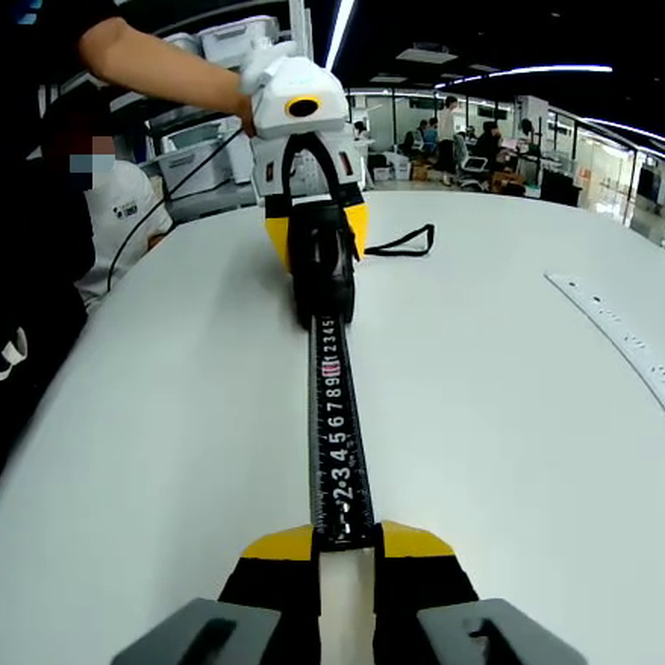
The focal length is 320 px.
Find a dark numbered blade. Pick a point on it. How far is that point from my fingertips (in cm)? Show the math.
Where the fingertips would meet: at (360, 520), depth ≈ 12.5 cm
Dark numbered blade: at (343, 521), depth ≈ 11.8 cm
Ahead = object depth - fingertip depth = 11.8 - 12.5 = -0.7 cm
Right of the fingertips ≈ -0.7 cm
Down from the fingertips ≈ -0.3 cm
Straight-line distance = √(ahead² + right² + down²) = √((-0.7)² + (-0.7)² + (-0.3)²) = 1.0 cm
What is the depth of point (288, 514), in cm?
13.6
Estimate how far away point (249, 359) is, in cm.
21.8
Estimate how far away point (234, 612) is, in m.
0.052
